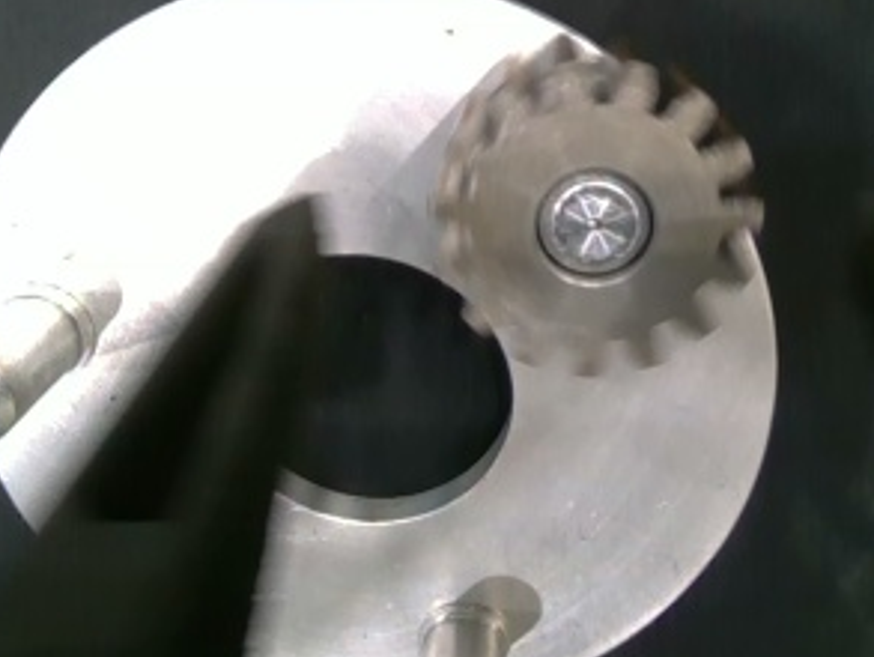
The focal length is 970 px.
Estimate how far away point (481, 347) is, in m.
0.17
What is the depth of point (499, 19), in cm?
13.8
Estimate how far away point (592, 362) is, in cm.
12.1
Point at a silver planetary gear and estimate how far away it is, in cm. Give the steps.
Position in the image: (595, 216)
Edges: (445, 167), (751, 269)
Span in pixels = √((751 − 445)² + (269 − 167)²) = 323 px
Real span ≈ 3.8 cm
Distance from the camera = focal length × real span ÷ span in pixels = 970 × 3.8 ÷ 323 = 11.4 cm
